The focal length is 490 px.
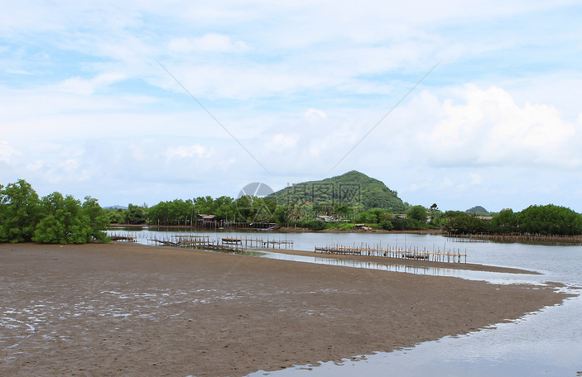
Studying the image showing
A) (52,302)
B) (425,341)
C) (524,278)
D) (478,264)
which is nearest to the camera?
(425,341)

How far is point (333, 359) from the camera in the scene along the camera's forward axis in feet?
38.3

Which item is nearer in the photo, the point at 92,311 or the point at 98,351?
the point at 98,351

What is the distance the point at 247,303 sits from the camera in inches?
708

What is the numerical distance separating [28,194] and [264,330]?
4468 centimetres

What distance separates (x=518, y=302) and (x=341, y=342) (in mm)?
11115

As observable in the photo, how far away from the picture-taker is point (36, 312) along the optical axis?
15.5 meters

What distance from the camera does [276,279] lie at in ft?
82.7

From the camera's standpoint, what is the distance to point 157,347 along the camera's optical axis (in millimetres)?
11877

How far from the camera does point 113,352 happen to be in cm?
1136

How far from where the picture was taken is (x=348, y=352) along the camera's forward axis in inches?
482

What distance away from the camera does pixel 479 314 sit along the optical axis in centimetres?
1742

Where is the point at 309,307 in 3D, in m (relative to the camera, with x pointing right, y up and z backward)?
(0.66, -4.31, -17.56)

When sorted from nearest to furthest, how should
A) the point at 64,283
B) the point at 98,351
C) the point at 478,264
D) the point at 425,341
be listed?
1. the point at 98,351
2. the point at 425,341
3. the point at 64,283
4. the point at 478,264

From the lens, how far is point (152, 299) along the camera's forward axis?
1838 centimetres

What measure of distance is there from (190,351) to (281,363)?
223 cm

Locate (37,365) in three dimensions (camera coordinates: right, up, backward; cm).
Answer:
(-532, -372, -1031)

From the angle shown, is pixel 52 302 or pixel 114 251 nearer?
pixel 52 302

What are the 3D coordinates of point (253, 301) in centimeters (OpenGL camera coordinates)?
(-141, -429, -1857)

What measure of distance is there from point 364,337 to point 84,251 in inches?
1266

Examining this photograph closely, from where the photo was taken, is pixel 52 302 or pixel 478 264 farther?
pixel 478 264

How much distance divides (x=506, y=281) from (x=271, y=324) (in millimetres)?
19125

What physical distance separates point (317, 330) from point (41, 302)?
9.98 metres
